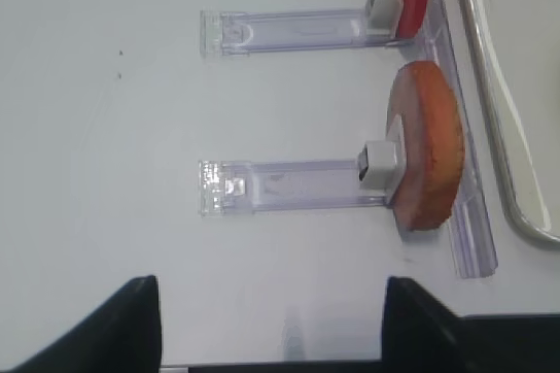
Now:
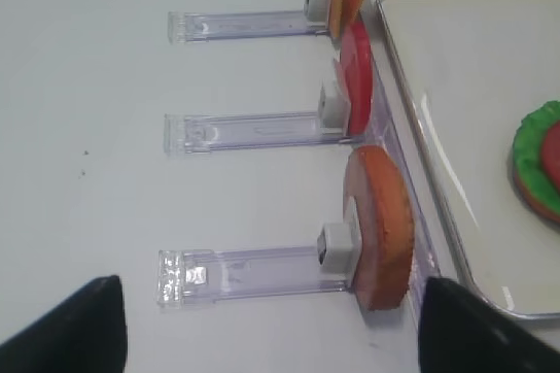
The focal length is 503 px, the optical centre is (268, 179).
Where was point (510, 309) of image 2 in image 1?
[546, 230]
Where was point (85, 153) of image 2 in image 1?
[120, 52]
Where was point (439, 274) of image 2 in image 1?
[481, 194]
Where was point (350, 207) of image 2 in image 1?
[396, 125]
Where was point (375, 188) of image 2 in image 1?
[426, 112]
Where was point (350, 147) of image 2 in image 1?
[398, 52]
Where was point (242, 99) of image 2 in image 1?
out of view
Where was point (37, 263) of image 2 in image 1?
[80, 168]
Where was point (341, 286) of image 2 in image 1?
[379, 202]
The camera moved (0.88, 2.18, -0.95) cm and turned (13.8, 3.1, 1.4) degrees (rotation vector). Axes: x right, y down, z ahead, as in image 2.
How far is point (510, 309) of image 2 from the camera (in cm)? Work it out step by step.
In image 1: (546, 230)
Lens distortion: small
Corrected for the turn = (546, 230) rotated by (-13.8, -3.1, -1.4) degrees = (528, 348)
Parallax in y = 348 - 309 = 39 px
Pixels from centre = 348 - 179 = 169 px
Depth = (focal length * move down - pixels from centre * move ahead) / parallax = (503 * 2.18 - 169 * (-0.95)) / 39 = (1096.54 - (-160.55)) / 39 = 1257.09 / 39 = 32.2 cm
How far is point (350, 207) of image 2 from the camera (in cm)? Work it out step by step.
In image 1: (396, 125)
Lens distortion: small
Corrected for the turn = (396, 125) rotated by (-13.8, -3.1, -1.4) degrees = (368, 244)
Parallax in y = 244 - 207 = 37 px
Pixels from centre = 244 - 179 = 65 px
Depth = (focal length * move down - pixels from centre * move ahead) / parallax = (503 * 2.18 - 65 * (-0.95)) / 37 = (1096.54 - (-61.75)) / 37 = 1158.29 / 37 = 31.3 cm
